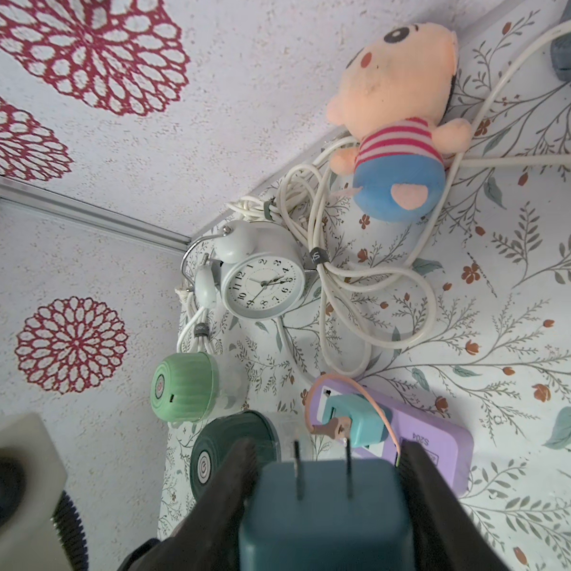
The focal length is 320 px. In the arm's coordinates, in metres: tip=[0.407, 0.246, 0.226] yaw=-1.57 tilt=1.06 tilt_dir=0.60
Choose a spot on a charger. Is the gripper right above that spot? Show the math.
Charger: at (320, 514)
Where the gripper would land: (330, 461)
Offset right in the picture ≈ 0.008 m (as if seen from straight overhead; perspective puts the point's pixel left of the landing spot)
Offset up in the picture ≈ -0.009 m
Picture right, in the arm's axes = (cos(yaw), sin(yaw)) = (cos(-1.57), sin(-1.57)) = (0.001, -1.000)
Picture up, in the arm's axes = (-sin(yaw), cos(yaw)) = (1.000, 0.001)
Move = offset right * picture right + offset up * picture up = 0.008 * (0.001, -1.000) + (-0.009) * (1.000, 0.001) = (-0.009, -0.008) m
Goal = tip + move = (0.407, 0.246) + (-0.009, -0.008) = (0.398, 0.238) m
Distance to move = sqrt((-0.009)^2 + (-0.008)^2) = 0.012 m
Lined up (within 0.02 m)? 0.012 < 0.02, so yes
